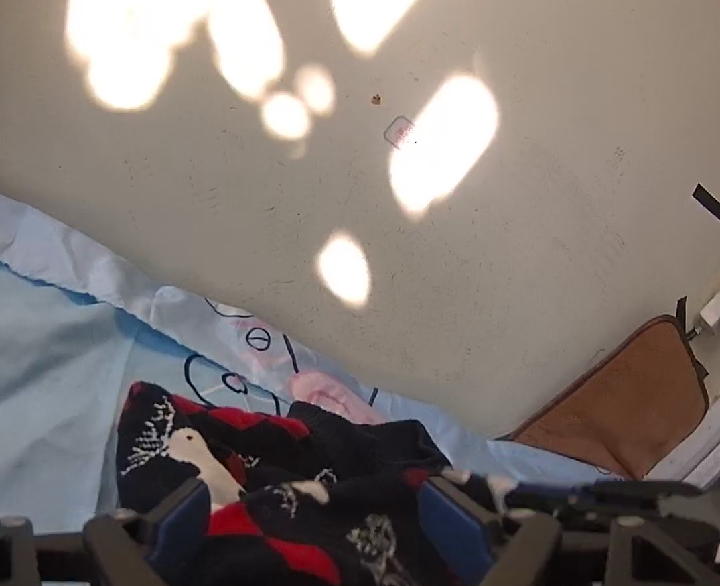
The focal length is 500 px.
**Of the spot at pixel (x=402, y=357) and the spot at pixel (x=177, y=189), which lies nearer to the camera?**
The spot at pixel (x=177, y=189).

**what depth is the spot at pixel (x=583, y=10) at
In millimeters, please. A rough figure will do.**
357mm.

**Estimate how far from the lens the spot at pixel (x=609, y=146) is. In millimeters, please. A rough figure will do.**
430mm.

